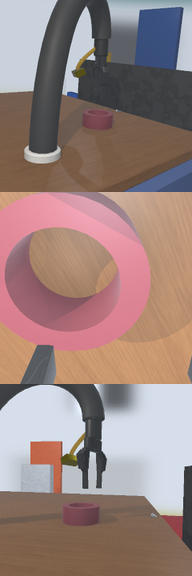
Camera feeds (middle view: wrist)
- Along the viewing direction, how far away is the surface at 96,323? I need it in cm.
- 16.0 centimetres from the camera.
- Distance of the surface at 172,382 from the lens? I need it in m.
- It's about 0.250 metres away.
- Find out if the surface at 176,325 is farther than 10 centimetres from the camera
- Yes
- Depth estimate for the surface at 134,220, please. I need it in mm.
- Approximately 170 millimetres.
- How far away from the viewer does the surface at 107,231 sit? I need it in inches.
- Looks like 5.0 inches.
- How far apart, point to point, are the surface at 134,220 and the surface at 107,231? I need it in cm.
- Best guess: 5.2 centimetres.
